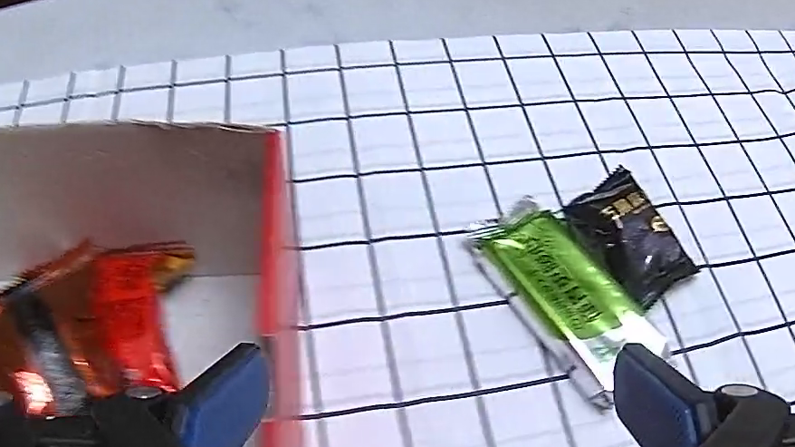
<question>Which vertical direction in the frame gets the black packet at (631, 238) over to the orange-red snack bag at (74, 319)?</question>
<answer>down</answer>
<question>If the box at (278, 242) were slid to the orange-red snack bag at (74, 319), which way would it move in the image, down or up?</question>
<answer>down</answer>
<question>Where the box at (278, 242) currently is, that's where the green packet at (563, 283) should go; what's the move in the camera's left/right, up/down and forward/back directions? (in millimeters)</question>
<answer>left 121 mm, up 27 mm, back 94 mm</answer>
<question>Moving the orange-red snack bag at (74, 319) so it sits at the black packet at (631, 238): farther from the camera, or closer to the camera?</question>
<answer>farther</answer>
<question>Horizontal centring check: should the black packet at (631, 238) move left or right, with the camera held still?</question>
<answer>left</answer>
<question>The orange-red snack bag at (74, 319) stays where it is. Does the green packet at (563, 283) need to be moved left or right to reach it?</question>
<answer>left</answer>
